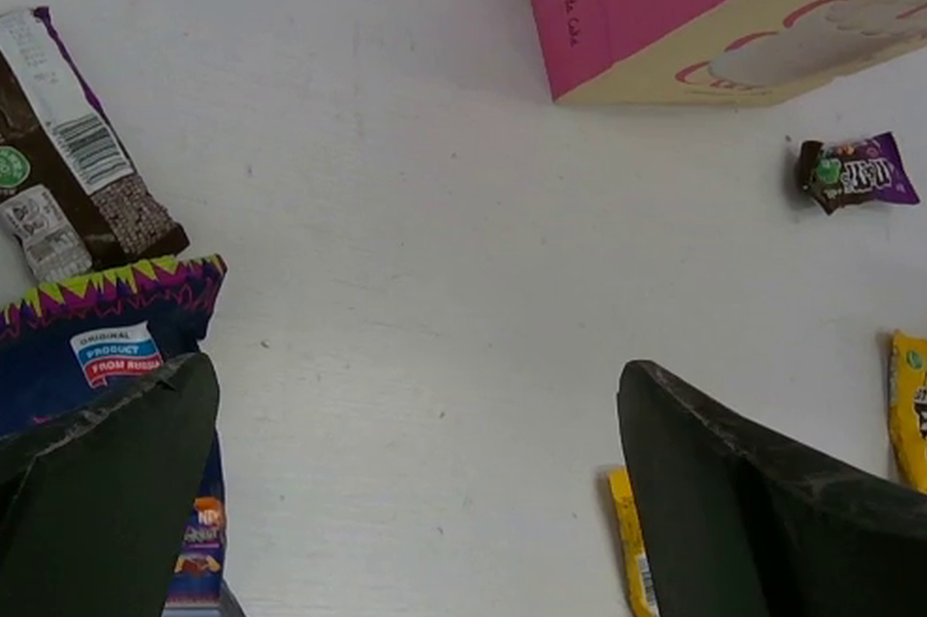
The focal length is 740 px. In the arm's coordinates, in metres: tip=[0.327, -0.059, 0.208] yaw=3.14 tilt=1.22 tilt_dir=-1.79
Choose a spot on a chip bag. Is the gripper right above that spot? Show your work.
Chip bag: at (60, 361)
Where the gripper would land: (202, 439)
Error right in the image ≈ -0.059 m
Error up in the image ≈ 0.019 m
Image right, in the arm's axes = (cos(yaw), sin(yaw)) = (cos(3.14), sin(3.14)) = (-1.000, 0.002)
Image up, in the arm's axes = (-sin(yaw), cos(yaw)) = (-0.002, -1.000)
Move = error right · image right + error up · image up = -0.059 · (-1.000, 0.002) + 0.019 · (-0.002, -1.000) = (0.059, -0.019) m
Target = tip + move = (0.327, -0.059) + (0.059, -0.019) = (0.386, -0.078) m
Length of the move = √(0.059² + (-0.019)²) = 0.062 m
Lined up (within 0.02 m)? 0.062 ≥ 0.02, so no
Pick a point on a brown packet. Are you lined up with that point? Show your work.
Brown packet: at (42, 145)
Where the gripper would land: (202, 439)
Error right in the image ≈ -0.075 m
Error up in the image ≈ 0.108 m
Image right, in the arm's axes = (cos(yaw), sin(yaw)) = (cos(3.14), sin(3.14)) = (-1.000, 0.002)
Image up, in the arm's axes = (-sin(yaw), cos(yaw)) = (-0.002, -1.000)
Move = error right · image right + error up · image up = -0.075 · (-1.000, 0.002) + 0.108 · (-0.002, -1.000) = (0.075, -0.108) m
Target = tip + move = (0.327, -0.059) + (0.075, -0.108) = (0.402, -0.167) m
Length of the move = √(0.075² + (-0.108)²) = 0.131 m
Lined up (within 0.02 m)? 0.131 ≥ 0.02, so no
